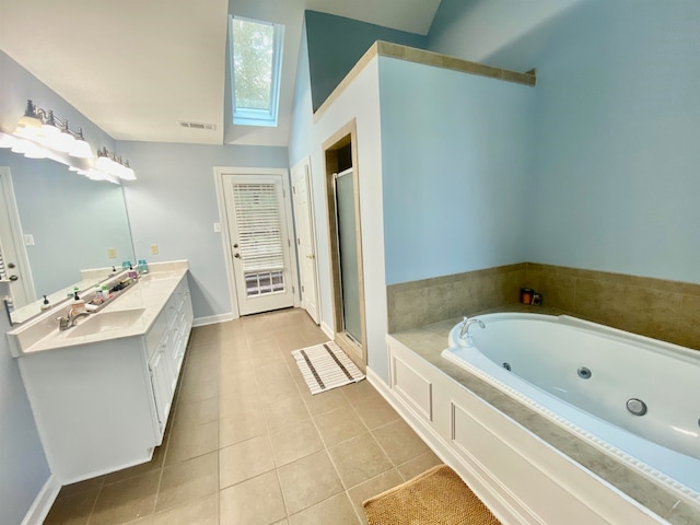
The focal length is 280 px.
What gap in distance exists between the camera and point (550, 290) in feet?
7.47

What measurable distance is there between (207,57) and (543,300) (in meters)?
3.22

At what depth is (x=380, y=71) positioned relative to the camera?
1.67 m

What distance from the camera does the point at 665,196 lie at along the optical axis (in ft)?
5.24

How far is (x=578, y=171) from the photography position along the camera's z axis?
2002 mm

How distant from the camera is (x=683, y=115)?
4.89 feet

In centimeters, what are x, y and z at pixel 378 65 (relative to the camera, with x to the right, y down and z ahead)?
(17, -118, 166)

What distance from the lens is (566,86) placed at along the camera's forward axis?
1999mm

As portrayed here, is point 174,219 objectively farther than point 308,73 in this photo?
Yes

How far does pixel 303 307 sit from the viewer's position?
13.6 ft

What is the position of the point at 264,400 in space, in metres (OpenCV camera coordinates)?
(-0.66, 1.06, 2.12)

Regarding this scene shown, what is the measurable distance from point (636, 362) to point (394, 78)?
7.13 feet

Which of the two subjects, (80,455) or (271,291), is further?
(271,291)

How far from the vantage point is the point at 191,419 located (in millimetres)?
1947

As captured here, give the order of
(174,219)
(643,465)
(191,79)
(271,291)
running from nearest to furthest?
1. (643,465)
2. (191,79)
3. (174,219)
4. (271,291)

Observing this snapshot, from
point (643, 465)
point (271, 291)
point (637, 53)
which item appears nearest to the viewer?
point (643, 465)

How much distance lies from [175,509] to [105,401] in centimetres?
66

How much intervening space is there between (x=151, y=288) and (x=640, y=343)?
11.9 feet

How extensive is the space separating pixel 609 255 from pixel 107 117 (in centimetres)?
424

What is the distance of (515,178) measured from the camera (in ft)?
7.38

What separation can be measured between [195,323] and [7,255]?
245cm

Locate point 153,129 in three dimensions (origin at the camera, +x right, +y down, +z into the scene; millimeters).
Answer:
(-2072, -1402, 2918)

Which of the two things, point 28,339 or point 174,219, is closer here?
point 28,339
